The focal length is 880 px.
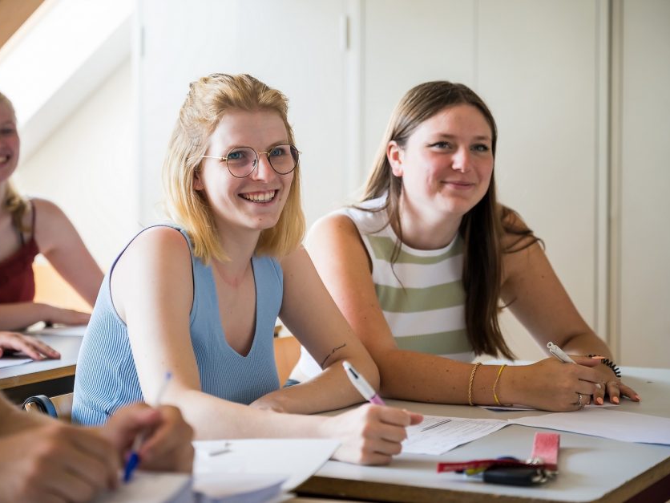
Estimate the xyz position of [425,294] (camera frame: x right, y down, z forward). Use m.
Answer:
(0.23, 0.11, 2.26)

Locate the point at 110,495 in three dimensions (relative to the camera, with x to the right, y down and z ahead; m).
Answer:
(-0.21, 0.23, 0.84)

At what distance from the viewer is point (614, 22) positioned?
3.46 metres

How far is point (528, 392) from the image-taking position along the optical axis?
1.71 m

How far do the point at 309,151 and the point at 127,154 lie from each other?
1.55 m

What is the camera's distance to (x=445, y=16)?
375 cm

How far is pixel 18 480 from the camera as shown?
2.59ft

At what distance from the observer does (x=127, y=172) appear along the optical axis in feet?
17.0

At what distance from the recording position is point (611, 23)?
3.47m

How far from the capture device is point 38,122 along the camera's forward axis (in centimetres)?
513

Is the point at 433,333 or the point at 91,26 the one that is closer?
the point at 433,333

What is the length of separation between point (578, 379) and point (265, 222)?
0.67m

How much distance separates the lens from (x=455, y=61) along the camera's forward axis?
3.74m

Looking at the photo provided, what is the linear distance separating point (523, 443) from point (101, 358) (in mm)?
813

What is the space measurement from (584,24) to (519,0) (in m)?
0.29

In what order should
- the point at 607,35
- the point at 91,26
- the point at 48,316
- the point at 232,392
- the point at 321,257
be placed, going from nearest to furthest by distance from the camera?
the point at 232,392
the point at 321,257
the point at 48,316
the point at 607,35
the point at 91,26

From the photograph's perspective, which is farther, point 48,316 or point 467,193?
point 48,316

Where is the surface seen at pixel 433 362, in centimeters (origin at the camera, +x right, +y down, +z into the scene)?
(21, 23, 185)

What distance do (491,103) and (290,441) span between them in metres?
2.69

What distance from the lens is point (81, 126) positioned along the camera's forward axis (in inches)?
207

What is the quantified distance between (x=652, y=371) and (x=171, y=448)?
1514 millimetres

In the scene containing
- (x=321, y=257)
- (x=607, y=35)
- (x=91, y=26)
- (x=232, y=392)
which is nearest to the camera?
(x=232, y=392)

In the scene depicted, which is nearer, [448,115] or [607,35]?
[448,115]
